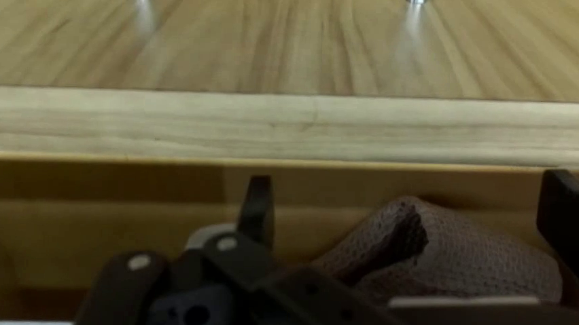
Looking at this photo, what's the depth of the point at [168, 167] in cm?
27.0 cm

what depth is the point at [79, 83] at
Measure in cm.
12.6 cm

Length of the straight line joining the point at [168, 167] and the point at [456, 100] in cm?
18.2 cm

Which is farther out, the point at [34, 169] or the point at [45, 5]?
the point at [34, 169]

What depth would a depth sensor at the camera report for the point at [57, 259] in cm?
31.3 cm

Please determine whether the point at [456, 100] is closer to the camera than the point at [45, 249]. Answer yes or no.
yes

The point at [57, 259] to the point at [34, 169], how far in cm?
6.7 cm

